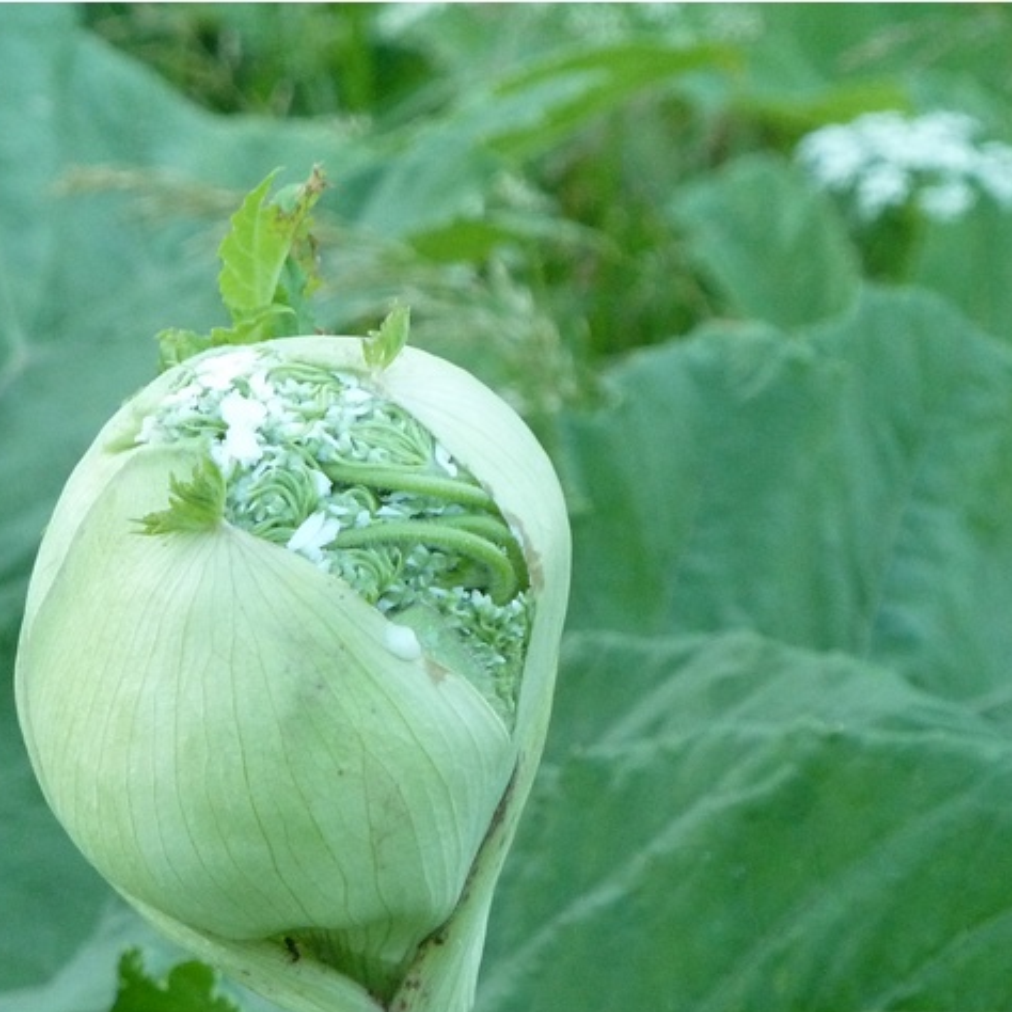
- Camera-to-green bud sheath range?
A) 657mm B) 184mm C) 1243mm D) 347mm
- A
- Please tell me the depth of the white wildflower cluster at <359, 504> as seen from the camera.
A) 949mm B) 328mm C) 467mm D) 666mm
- D
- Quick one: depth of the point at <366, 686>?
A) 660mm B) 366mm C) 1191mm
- A
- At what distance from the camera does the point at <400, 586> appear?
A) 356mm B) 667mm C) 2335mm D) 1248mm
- B
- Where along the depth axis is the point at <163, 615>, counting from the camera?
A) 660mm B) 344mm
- A
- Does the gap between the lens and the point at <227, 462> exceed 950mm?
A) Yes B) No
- B
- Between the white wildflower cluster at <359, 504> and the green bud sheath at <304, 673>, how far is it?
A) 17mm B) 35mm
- B
